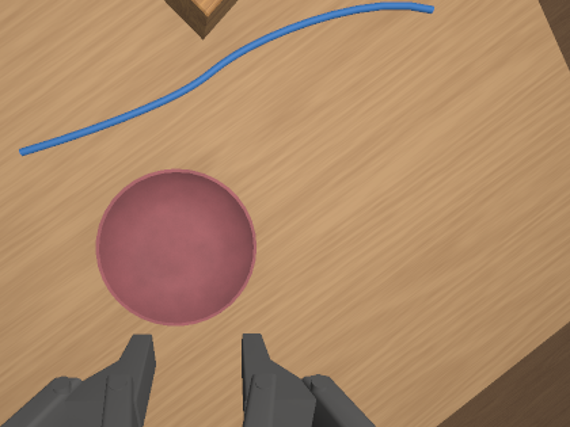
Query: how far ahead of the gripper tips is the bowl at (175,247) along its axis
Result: ~23.8 centimeters
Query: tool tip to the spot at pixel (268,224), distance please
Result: ~28.3 centimeters
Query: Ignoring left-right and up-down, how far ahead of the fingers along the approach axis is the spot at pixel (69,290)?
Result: ~21.1 centimeters
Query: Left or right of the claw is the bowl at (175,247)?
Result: left
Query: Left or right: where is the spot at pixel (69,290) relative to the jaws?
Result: left
